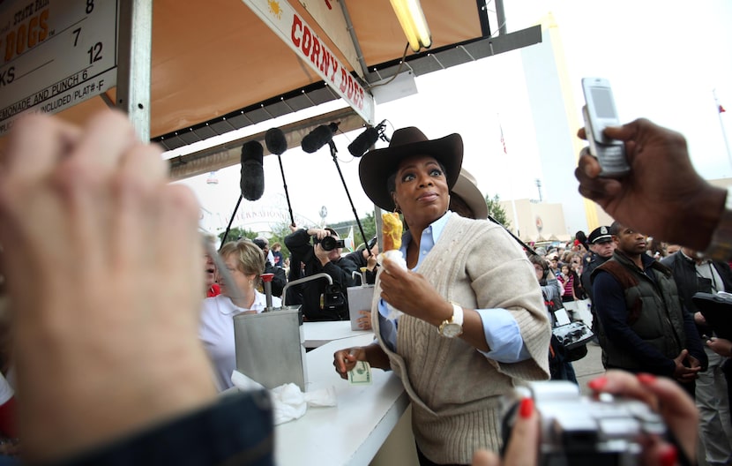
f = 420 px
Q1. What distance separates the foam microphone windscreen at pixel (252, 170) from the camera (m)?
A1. Maybe 2.022 meters.

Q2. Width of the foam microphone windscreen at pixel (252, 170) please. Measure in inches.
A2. 4.2 inches, roughly.

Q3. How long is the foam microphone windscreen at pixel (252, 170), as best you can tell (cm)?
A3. I'd put the foam microphone windscreen at pixel (252, 170) at 28.4 centimeters.

